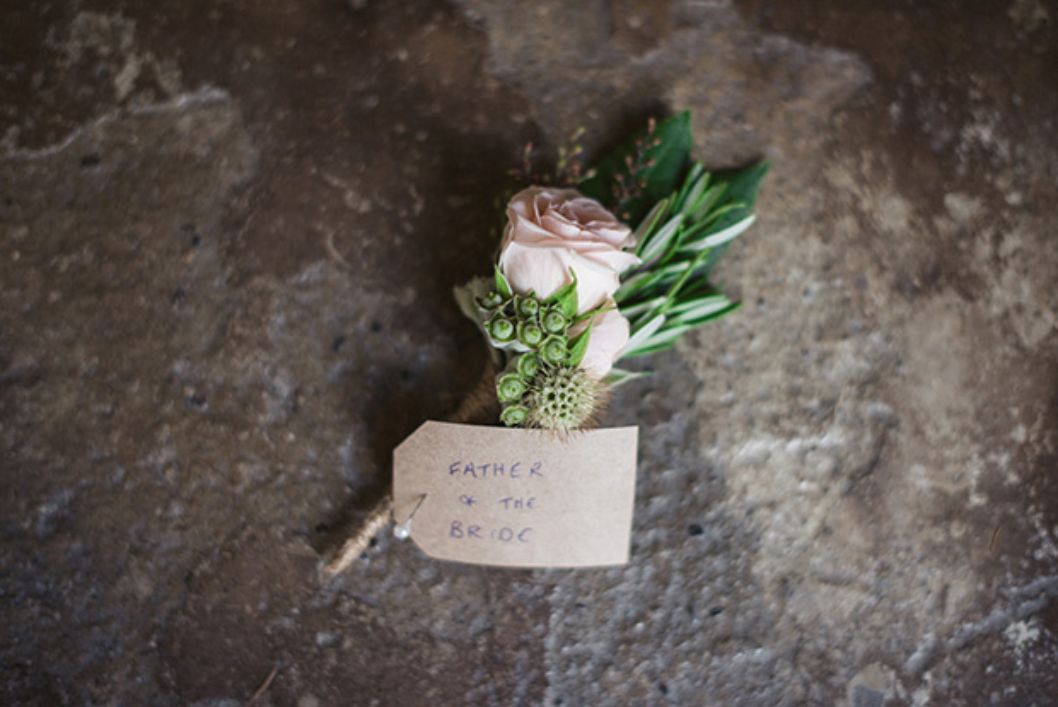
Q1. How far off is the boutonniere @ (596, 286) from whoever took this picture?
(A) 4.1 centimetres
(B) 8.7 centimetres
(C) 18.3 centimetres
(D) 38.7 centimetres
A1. C

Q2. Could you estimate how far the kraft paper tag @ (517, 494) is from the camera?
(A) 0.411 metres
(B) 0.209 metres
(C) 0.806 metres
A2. B

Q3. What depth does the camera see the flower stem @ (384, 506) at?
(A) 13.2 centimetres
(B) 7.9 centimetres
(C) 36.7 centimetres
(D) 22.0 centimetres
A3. D

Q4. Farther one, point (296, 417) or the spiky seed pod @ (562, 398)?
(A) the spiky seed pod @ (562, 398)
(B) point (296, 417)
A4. B

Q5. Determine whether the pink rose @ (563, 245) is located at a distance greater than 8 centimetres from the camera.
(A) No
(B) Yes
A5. B

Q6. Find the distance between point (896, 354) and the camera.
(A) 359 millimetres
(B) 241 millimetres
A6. B

